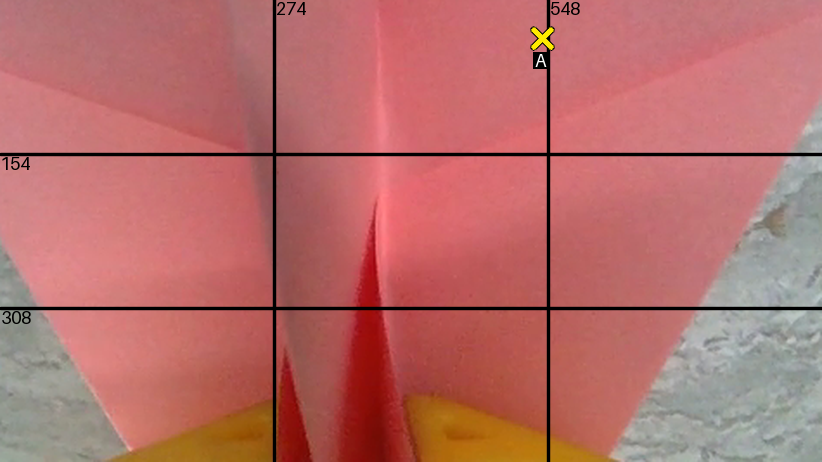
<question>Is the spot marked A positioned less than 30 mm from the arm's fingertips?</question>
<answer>No</answer>
